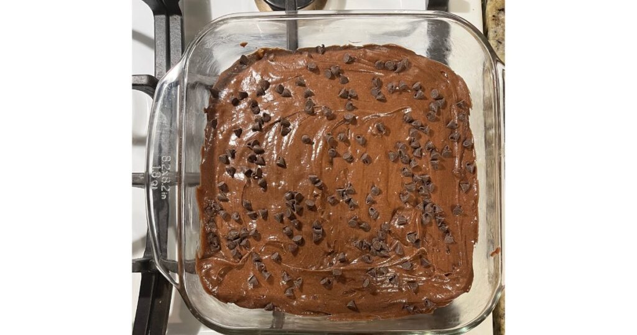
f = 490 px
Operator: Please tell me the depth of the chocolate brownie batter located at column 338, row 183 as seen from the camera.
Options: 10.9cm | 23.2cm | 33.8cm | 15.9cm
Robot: 33.8cm
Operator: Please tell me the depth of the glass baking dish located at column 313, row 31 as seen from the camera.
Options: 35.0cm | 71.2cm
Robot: 35.0cm
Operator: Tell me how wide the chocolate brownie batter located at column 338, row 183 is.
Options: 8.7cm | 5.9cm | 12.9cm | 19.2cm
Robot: 19.2cm
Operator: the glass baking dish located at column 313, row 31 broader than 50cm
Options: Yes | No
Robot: No
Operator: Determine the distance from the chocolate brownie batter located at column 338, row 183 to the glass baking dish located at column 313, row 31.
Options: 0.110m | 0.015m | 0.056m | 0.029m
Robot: 0.110m
